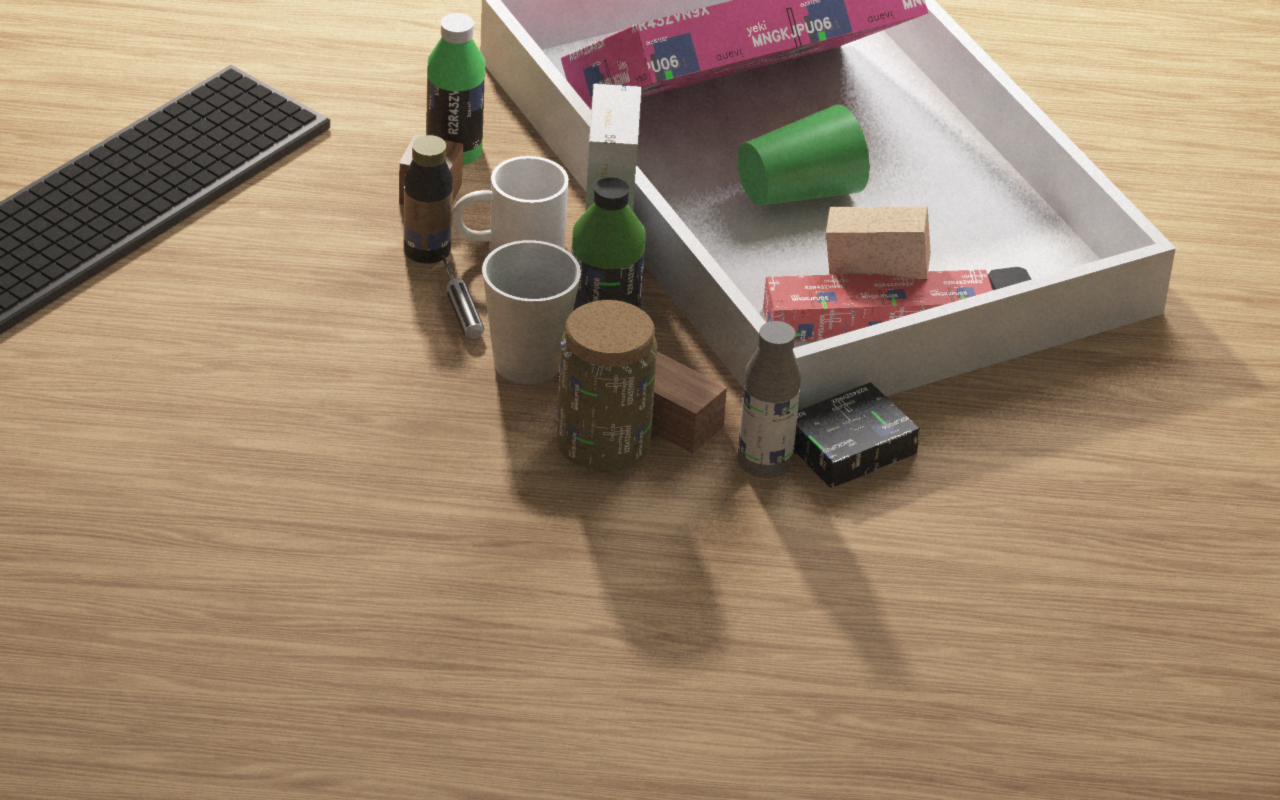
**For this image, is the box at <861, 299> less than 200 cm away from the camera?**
Nope.

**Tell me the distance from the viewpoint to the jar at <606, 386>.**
Approximately 308 cm.

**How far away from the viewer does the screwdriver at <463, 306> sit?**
Approximately 328 cm.

